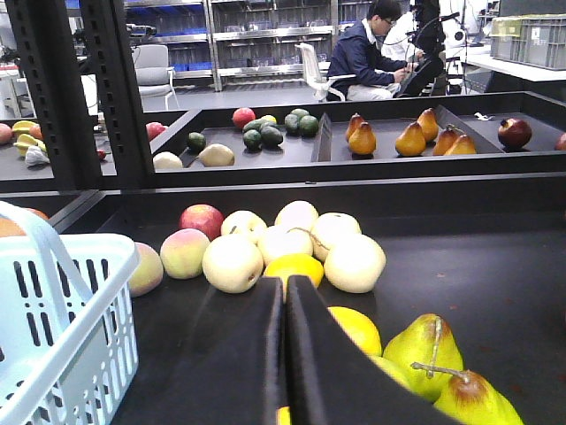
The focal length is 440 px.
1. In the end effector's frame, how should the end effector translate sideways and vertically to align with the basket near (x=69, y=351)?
15.1 cm to the left and 14.5 cm down
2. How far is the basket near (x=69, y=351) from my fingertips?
26.3 cm
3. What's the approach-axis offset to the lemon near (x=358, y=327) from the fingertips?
27.4 cm
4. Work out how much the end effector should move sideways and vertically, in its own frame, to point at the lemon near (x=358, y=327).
8.2 cm to the right and 21.4 cm down
